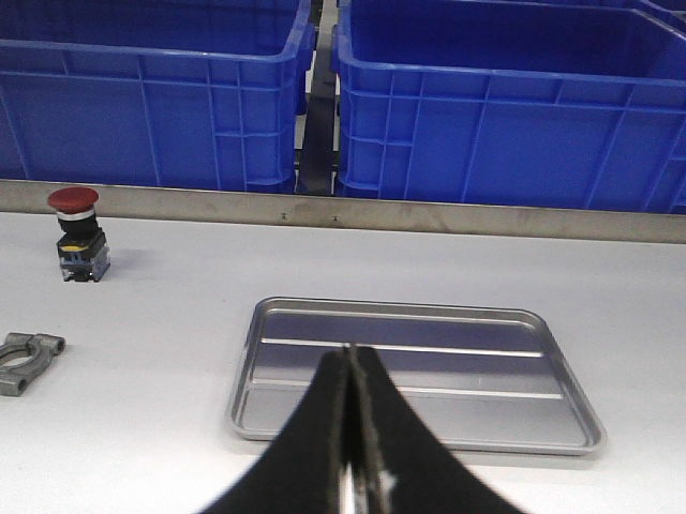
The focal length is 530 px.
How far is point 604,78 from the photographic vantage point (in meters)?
0.502

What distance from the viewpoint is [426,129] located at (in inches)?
21.08

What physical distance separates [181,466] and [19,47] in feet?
1.364

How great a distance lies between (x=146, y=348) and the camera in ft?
1.296

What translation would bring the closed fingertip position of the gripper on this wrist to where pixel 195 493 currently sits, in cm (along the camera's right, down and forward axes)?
(-8.2, 10.4, 17.4)

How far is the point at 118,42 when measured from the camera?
2.570ft

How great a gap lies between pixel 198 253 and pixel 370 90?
232 mm

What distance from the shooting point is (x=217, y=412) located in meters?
0.344

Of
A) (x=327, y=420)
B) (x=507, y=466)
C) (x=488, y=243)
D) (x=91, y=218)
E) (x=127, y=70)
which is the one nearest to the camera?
(x=327, y=420)

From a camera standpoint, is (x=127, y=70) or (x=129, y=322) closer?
(x=129, y=322)

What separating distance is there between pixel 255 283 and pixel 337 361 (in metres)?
0.385

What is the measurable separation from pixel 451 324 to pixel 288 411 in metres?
0.162

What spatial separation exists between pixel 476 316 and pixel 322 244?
183 mm

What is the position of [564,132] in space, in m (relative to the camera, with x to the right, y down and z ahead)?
(0.226, -0.113, 0.535)

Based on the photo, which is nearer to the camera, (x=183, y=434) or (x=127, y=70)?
(x=183, y=434)

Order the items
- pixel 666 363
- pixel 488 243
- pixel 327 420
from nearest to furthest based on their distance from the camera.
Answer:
1. pixel 327 420
2. pixel 666 363
3. pixel 488 243

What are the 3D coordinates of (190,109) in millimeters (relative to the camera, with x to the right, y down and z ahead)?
(-149, -135, 528)

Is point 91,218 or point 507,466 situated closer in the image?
point 507,466

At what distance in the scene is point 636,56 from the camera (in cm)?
74.2

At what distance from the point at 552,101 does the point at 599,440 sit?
1.058 ft

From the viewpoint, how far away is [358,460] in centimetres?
9.1

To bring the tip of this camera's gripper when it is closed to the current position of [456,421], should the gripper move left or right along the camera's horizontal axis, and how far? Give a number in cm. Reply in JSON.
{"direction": "right", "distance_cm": 7.3}

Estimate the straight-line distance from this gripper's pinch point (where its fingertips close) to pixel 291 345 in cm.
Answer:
29.3

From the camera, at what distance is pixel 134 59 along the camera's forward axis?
49.7cm

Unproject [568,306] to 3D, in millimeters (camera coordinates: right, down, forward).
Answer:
(205, 55, 475)

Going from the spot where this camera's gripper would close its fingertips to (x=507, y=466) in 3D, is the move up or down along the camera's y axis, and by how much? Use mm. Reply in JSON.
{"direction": "down", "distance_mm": 101}

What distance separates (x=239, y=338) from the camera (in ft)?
1.351
